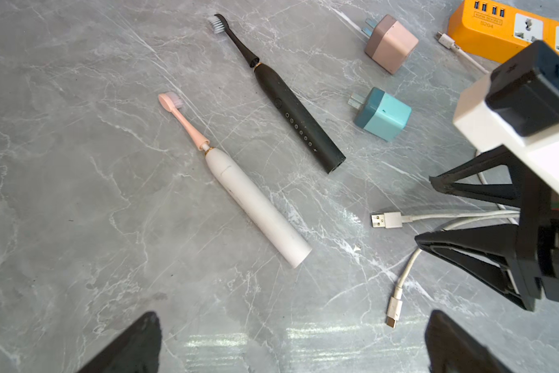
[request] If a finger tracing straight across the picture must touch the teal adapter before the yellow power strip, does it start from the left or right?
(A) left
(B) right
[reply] (A)
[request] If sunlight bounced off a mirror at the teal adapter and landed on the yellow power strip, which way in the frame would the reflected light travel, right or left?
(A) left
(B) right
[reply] (B)
